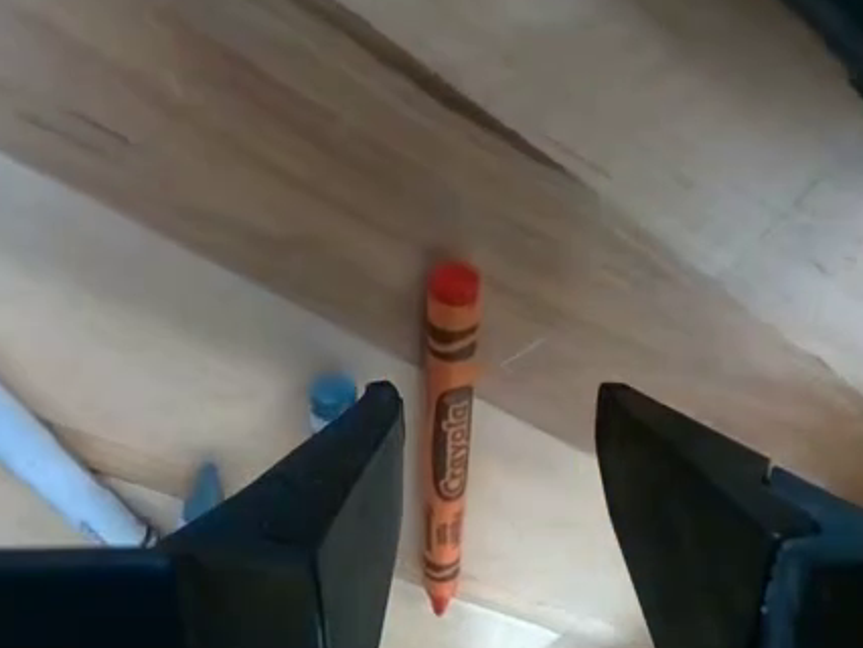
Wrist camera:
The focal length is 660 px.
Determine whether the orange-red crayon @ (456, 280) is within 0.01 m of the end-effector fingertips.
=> No
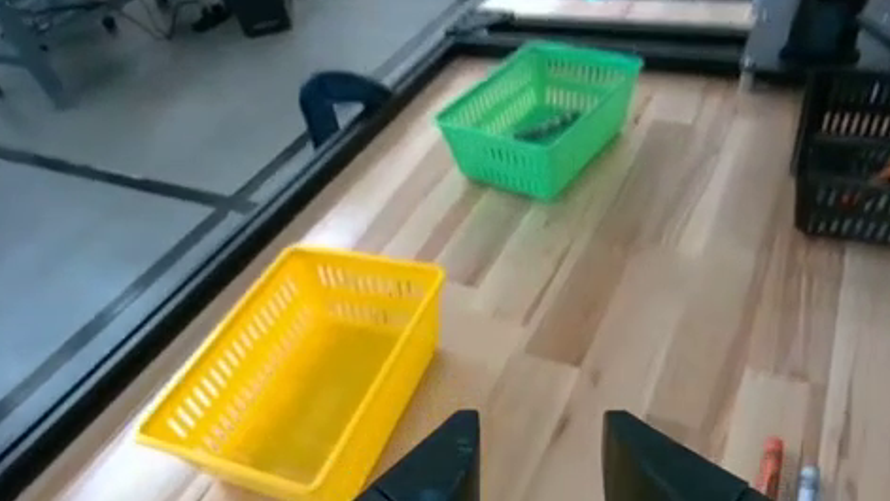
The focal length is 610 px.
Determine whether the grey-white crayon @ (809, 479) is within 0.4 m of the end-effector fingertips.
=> Yes
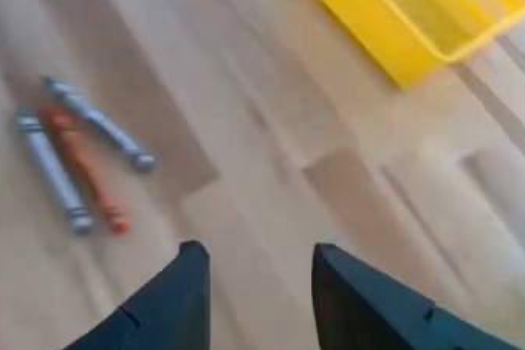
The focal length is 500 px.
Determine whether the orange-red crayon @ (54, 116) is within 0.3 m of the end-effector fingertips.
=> Yes
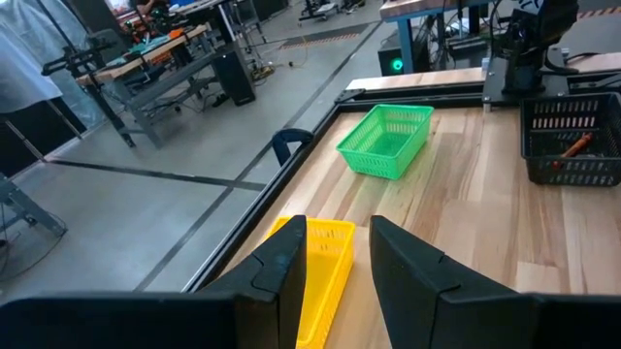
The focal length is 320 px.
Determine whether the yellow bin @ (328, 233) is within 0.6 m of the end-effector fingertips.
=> Yes
